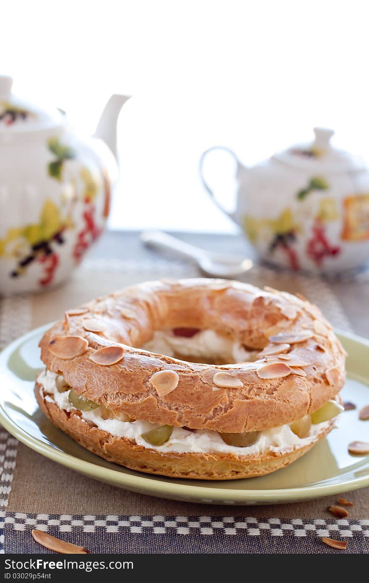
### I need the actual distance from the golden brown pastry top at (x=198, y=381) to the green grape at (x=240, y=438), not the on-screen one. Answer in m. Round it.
0.03

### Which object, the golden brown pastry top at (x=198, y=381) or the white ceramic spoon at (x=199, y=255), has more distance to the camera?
white ceramic spoon

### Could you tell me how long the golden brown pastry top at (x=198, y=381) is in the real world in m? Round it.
0.13

